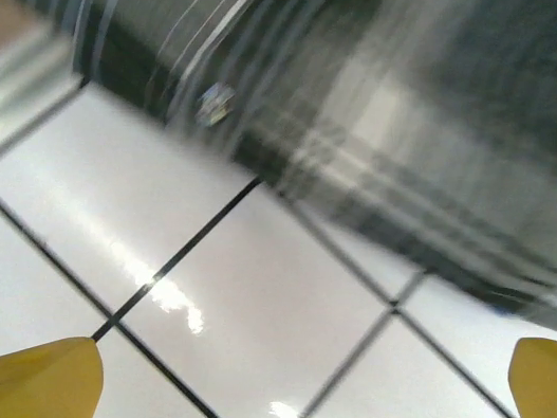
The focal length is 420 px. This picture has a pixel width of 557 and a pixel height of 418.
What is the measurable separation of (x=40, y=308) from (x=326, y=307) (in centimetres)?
13.7

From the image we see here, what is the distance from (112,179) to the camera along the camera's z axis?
8.52 inches

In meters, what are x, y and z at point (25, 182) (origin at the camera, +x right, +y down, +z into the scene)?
(-0.125, -0.013, 0.211)

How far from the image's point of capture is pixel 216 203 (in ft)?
0.721

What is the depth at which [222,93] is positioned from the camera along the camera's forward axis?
16.0 centimetres

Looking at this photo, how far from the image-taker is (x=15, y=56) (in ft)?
0.731

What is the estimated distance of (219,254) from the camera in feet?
0.705

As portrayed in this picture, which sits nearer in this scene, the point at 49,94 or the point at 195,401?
the point at 195,401

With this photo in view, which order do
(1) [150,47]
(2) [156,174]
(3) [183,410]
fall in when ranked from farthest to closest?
1. (2) [156,174]
2. (3) [183,410]
3. (1) [150,47]

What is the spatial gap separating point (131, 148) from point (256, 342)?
0.118 metres

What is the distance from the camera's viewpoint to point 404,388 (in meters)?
0.211

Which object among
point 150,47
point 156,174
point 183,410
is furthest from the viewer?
point 156,174

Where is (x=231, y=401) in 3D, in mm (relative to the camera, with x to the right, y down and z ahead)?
(-22, 92, 201)

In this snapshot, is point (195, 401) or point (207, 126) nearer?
point (207, 126)

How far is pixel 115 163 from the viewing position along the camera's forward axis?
218 millimetres

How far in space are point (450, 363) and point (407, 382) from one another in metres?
0.026

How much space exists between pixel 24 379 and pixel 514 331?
0.233 metres

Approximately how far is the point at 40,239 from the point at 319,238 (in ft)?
0.453

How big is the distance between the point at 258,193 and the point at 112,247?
0.077 metres

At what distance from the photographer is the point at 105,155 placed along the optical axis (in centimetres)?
21.8

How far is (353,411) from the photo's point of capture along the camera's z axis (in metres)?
0.207

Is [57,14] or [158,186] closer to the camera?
[57,14]

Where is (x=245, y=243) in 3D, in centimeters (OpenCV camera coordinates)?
(-1.7, 1.8, 21.7)
